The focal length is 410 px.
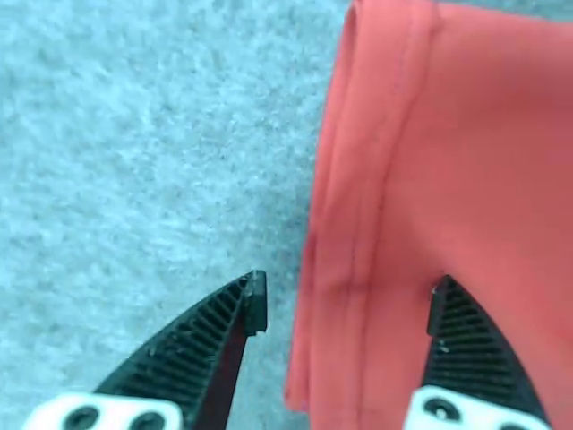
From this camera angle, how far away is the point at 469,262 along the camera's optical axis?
11.5 centimetres

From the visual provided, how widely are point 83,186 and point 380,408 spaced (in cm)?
11.5

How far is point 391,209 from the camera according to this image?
11.0 centimetres

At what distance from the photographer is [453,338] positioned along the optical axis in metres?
0.09

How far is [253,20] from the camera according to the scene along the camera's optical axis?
0.10 m

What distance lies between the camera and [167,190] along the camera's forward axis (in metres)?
0.12

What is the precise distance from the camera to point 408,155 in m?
0.11

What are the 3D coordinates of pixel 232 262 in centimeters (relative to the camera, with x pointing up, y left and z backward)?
(-1.6, 1.4, -12.8)

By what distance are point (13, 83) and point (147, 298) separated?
2.89 inches

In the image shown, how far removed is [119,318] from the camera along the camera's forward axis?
0.14m

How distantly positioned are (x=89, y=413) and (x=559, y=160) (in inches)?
4.85

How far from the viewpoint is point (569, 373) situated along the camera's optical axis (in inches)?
4.81

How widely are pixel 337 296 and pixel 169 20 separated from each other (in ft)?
0.29

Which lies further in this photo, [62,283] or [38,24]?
[62,283]

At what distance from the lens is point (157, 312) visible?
0.14m

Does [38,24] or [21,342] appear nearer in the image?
[38,24]

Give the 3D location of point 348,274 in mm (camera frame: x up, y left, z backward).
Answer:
(-18, -20, -115)

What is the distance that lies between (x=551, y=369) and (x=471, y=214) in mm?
56

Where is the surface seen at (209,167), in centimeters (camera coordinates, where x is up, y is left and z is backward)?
(1.2, 1.9, -11.8)

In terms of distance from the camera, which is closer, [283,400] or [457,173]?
[457,173]

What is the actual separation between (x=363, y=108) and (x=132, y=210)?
0.240 feet
